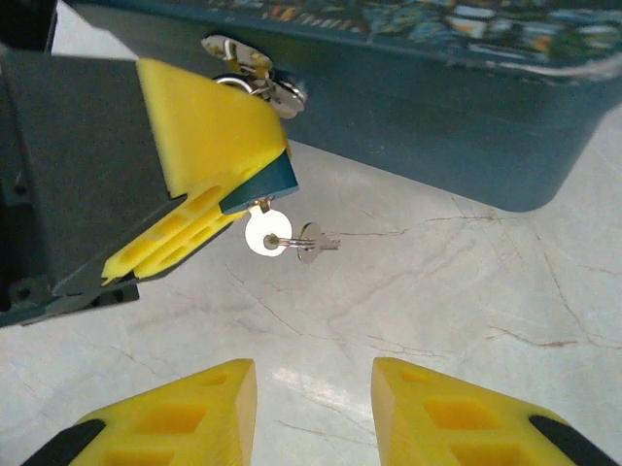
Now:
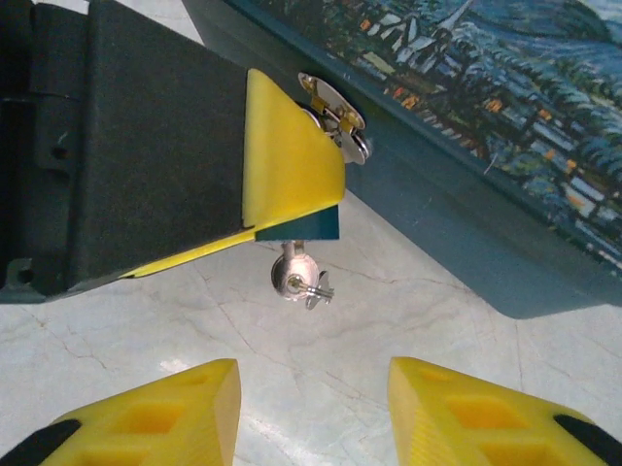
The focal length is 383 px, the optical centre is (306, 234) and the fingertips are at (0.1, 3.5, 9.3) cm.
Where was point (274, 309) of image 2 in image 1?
[305, 290]
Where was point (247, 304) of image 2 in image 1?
[281, 292]
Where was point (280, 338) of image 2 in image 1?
[318, 315]
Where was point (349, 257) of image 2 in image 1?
[357, 222]
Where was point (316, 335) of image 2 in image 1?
[348, 303]
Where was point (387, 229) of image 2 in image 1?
[379, 177]
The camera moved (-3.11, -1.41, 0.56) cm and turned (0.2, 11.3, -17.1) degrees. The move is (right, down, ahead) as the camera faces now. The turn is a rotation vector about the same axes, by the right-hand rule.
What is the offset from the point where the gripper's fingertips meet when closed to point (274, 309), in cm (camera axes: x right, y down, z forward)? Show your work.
Same point in image 1: (305, 290)
Lens distortion: small
With the camera's turn undone = (305, 290) rotated by (-0.2, -11.3, 17.1) degrees = (212, 278)
Shift in x = 212 - 274 = -62 px
Pixels from centre = 212 - 306 = -94 px
Depth = (focal length * move right - pixels from centre * move ahead) / shift = (383 * (-3.11) - (-94) * 0.56) / (-62) = (-1191.13 - (-52.64)) / (-62) = -1138.49 / (-62) = 18.4 cm
Right of the camera = (x - centre x) * depth / focal length = (274 - 306) * 18.4 / 383 = -1.5 cm
Down from the camera = (y - centre y) * depth / focal length = (309 - 234) * 18.4 / 383 = 3.6 cm
Offset = (right, down, depth) - fingertips = (-1.5, 3.6, 18.4) - (0.1, 3.5, 9.3) = (-1.6, 0.1, 9.1) cm
Between the fingers? no
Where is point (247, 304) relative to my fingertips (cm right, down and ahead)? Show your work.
Same point in image 1: (281, 292)
Lens distortion: small
With the camera's turn undone = (281, 292) rotated by (-0.2, -11.3, 17.1) degrees = (187, 274)
Shift in x = 187 - 247 = -60 px
Pixels from centre = 187 - 306 = -119 px
Depth = (focal length * move right - pixels from centre * move ahead) / shift = (383 * (-3.11) - (-119) * 0.56) / (-60) = (-1191.13 - (-66.64)) / (-60) = -1124.49 / (-60) = 18.7 cm
Right of the camera = (x - centre x) * depth / focal length = (247 - 306) * 18.7 / 383 = -2.9 cm
Down from the camera = (y - centre y) * depth / focal length = (304 - 234) * 18.7 / 383 = 3.4 cm
Offset = (right, down, depth) - fingertips = (-2.9, 3.4, 18.7) - (0.1, 3.5, 9.3) = (-3.0, -0.1, 9.4) cm
Between the fingers? no
